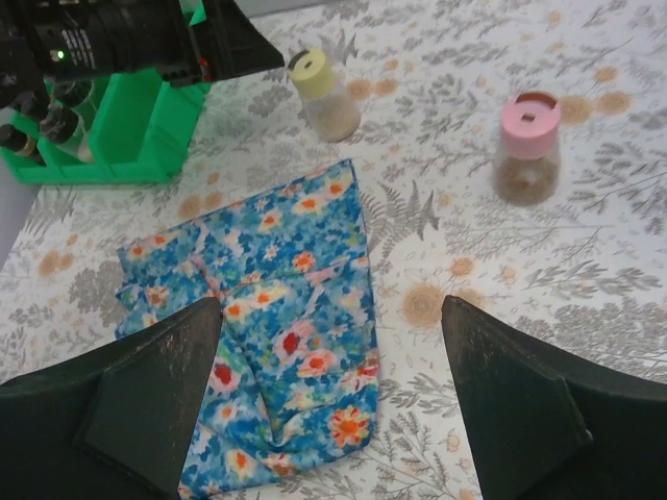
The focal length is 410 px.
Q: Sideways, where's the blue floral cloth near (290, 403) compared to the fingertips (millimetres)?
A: Left 45 mm.
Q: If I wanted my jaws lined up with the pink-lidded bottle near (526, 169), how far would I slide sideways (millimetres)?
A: Right 174 mm.
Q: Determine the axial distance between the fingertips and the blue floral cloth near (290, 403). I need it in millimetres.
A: 73 mm.
